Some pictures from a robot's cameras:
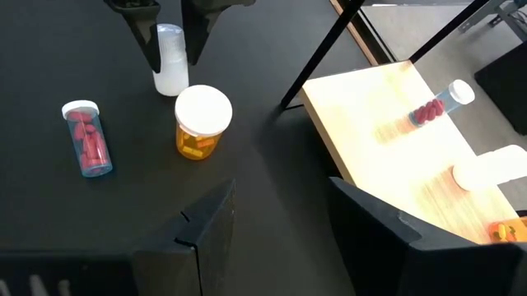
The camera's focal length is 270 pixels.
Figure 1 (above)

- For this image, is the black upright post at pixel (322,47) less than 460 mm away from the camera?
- yes
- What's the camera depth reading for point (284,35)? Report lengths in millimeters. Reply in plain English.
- Point (284,35) lies at roughly 377 mm from the camera.
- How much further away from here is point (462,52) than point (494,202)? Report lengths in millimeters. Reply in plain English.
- With point (494,202) set to zero depth, point (462,52) sits at 1802 mm.
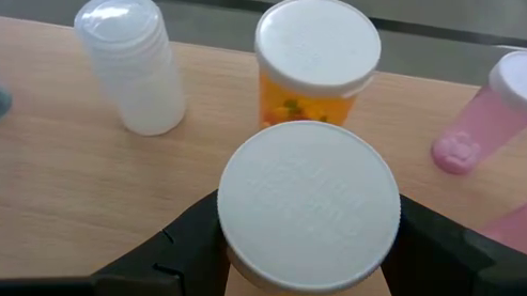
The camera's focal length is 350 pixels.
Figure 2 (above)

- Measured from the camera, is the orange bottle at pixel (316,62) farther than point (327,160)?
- yes
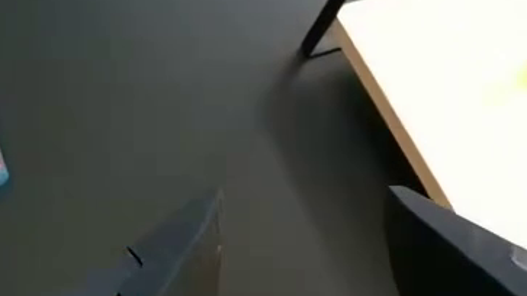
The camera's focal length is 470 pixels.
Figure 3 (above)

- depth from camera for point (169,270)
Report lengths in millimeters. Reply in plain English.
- Point (169,270) sits 69 mm from the camera.
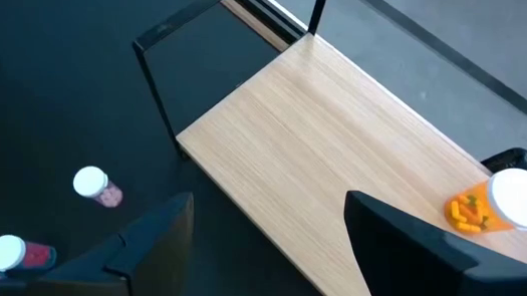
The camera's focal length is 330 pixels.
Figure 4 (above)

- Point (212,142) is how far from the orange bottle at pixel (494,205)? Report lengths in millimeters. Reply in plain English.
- The Euclidean distance from the orange bottle at pixel (494,205) to point (212,142) measures 236 mm.
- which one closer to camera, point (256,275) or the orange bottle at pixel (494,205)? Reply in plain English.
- Of the two, point (256,275) and the orange bottle at pixel (494,205), the one nearest the camera is the orange bottle at pixel (494,205).
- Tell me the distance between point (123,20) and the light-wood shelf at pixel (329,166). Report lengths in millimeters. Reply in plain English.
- The distance separating point (123,20) and the light-wood shelf at pixel (329,166) is roughly 326 mm.
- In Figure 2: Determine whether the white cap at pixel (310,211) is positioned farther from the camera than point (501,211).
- no
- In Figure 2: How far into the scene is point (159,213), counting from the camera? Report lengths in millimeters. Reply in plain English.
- From the lens, point (159,213) is about 156 mm away.
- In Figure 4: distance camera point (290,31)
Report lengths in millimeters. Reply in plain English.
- Point (290,31) lies at roughly 421 mm from the camera.
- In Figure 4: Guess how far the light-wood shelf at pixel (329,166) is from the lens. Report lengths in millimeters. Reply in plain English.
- The light-wood shelf at pixel (329,166) lies at roughly 317 mm from the camera.
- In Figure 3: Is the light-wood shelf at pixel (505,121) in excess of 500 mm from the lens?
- no
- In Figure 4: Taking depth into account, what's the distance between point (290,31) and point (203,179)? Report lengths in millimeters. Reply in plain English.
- Point (203,179) lies at a distance from point (290,31) of about 219 mm.
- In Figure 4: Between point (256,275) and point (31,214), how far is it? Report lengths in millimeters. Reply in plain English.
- Between point (31,214) and point (256,275), the distance is 235 mm.
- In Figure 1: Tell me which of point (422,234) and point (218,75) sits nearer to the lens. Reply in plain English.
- Comparing point (422,234) and point (218,75), the smaller distance from the camera belongs to point (422,234).
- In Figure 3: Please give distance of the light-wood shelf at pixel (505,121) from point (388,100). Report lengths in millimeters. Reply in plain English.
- Taking depth into account, the light-wood shelf at pixel (505,121) and point (388,100) are 81 mm apart.
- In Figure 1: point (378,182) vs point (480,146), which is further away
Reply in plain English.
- Between point (378,182) and point (480,146), the greater distance from the camera belongs to point (480,146).
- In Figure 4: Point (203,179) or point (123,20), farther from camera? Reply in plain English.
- For point (203,179) versus point (123,20), the deeper object is point (123,20).
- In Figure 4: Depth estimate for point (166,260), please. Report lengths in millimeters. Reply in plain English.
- Point (166,260) appears at a camera distance of 77 mm.
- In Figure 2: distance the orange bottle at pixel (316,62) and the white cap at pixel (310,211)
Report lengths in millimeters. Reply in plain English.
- The real-world distance between the orange bottle at pixel (316,62) and the white cap at pixel (310,211) is approximately 55 mm.
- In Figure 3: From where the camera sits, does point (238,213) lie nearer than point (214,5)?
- yes
